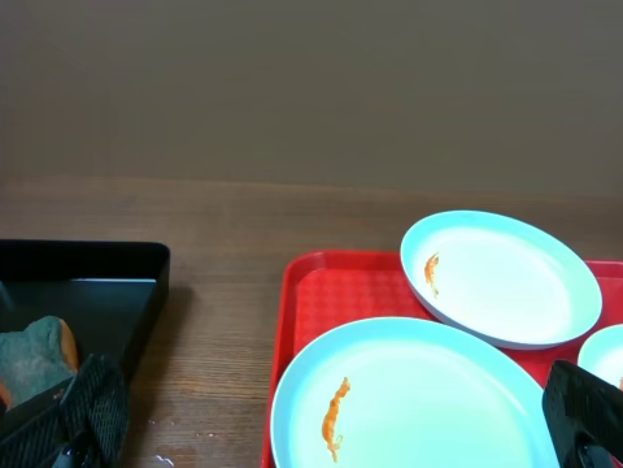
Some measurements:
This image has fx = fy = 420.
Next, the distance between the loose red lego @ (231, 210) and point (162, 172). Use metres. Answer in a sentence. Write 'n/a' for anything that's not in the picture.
n/a

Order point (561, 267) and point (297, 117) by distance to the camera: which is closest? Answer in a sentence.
Point (561, 267) is closest.

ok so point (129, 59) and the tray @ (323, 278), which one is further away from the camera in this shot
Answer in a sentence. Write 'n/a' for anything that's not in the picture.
The more distant is point (129, 59).

